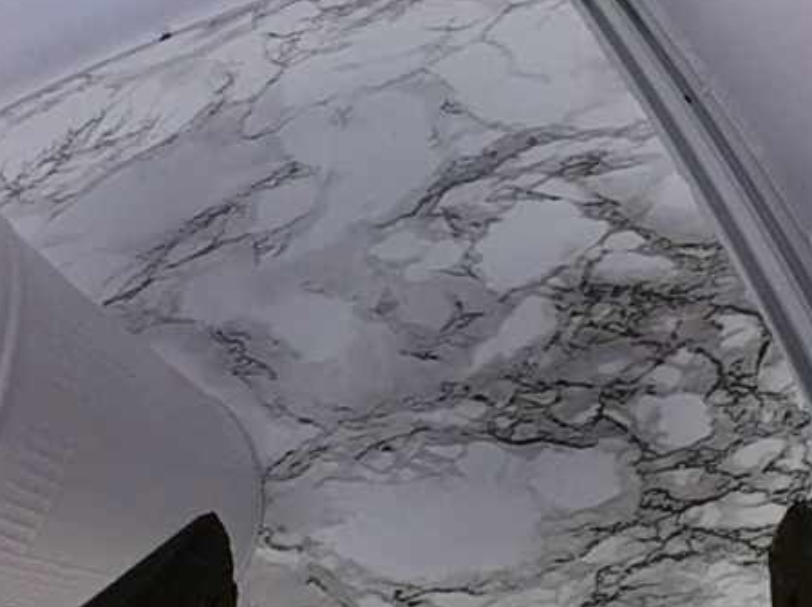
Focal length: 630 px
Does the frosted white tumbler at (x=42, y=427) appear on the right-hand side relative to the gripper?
No.
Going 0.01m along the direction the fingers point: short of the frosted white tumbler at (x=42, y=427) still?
Yes.
